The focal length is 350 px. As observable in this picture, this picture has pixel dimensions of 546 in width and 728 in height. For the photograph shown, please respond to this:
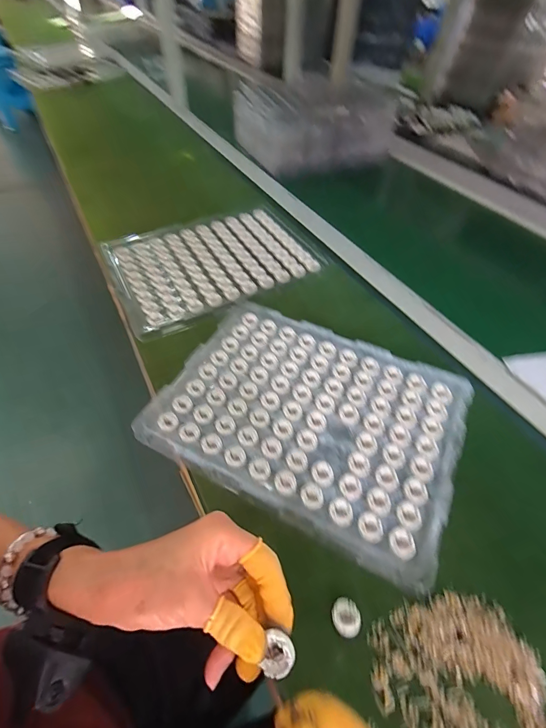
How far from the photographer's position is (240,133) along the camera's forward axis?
92.4 cm

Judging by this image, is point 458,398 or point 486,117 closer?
point 458,398

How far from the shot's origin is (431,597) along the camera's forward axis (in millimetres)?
315

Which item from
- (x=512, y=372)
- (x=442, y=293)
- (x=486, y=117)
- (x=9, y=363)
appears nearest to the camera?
(x=512, y=372)

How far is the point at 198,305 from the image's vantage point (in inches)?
21.55

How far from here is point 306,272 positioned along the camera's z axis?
607 mm

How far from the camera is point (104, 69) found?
140.0 centimetres

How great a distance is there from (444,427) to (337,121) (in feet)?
2.566

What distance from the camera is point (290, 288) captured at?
58.1 centimetres

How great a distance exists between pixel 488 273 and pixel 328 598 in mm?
999

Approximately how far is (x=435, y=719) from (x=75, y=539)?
0.307 m

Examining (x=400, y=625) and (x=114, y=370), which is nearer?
(x=400, y=625)

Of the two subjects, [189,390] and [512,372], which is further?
[512,372]

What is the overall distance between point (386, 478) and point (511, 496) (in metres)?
0.137

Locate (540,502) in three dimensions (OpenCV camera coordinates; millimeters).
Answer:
(281, 145, 364)

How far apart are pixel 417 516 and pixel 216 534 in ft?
0.726

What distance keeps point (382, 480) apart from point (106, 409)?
1.418 m

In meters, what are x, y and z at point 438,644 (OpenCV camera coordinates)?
(0.140, 0.238, 0.294)

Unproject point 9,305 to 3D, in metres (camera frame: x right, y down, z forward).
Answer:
(-1.143, -0.252, 1.501)

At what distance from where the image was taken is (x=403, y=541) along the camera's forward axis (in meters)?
0.334

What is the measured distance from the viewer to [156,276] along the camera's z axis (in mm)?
581

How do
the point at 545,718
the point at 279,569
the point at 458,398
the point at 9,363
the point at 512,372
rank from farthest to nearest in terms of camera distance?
the point at 9,363, the point at 512,372, the point at 458,398, the point at 545,718, the point at 279,569

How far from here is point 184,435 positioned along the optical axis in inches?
15.91
